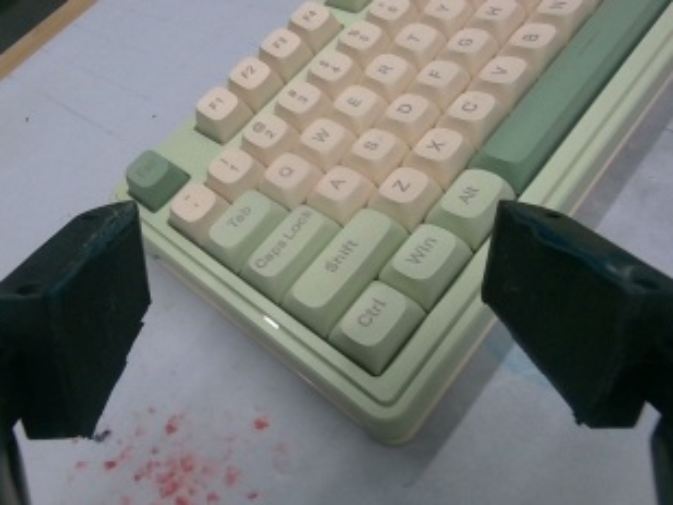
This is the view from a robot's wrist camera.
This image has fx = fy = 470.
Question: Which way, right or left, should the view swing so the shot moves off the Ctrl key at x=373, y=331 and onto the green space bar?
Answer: right

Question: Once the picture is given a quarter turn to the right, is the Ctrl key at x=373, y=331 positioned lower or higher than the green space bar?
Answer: higher

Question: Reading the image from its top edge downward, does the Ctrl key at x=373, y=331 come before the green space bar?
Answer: no

